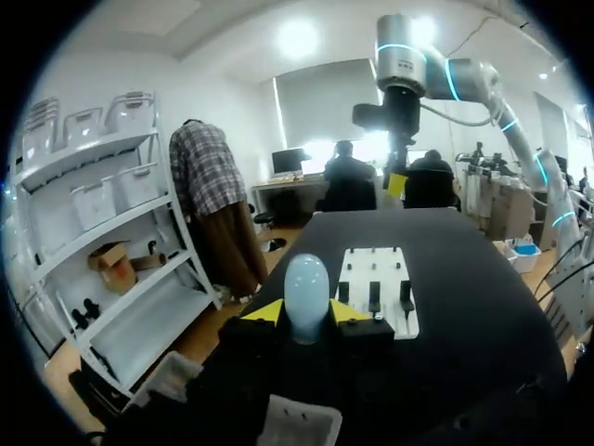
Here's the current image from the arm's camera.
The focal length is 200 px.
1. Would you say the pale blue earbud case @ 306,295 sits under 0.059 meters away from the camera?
no
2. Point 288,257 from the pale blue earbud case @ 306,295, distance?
0.48 meters
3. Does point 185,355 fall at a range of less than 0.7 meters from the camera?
no
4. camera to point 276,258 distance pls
2.08 meters
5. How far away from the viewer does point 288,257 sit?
0.57 meters
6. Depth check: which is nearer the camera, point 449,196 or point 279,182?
point 449,196
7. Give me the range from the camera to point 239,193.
1.27 meters
